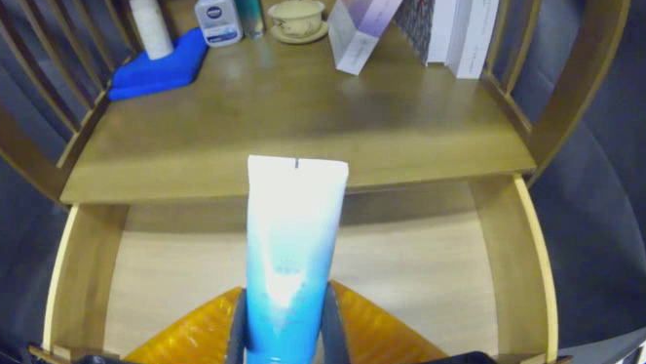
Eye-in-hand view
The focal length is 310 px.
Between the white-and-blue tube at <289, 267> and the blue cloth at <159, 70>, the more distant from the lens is the blue cloth.
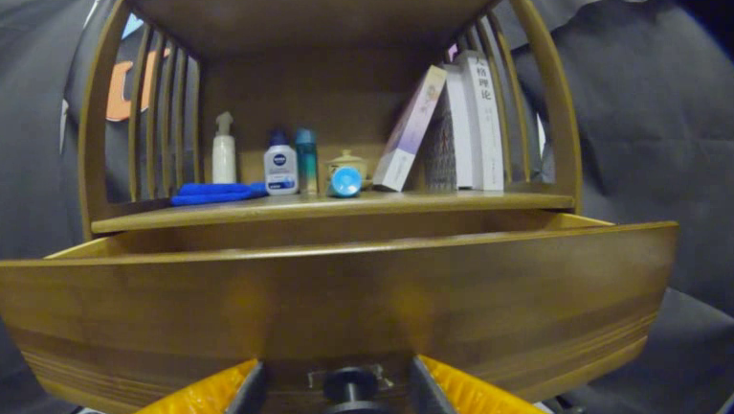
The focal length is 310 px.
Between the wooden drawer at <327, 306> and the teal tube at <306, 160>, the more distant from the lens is the teal tube.
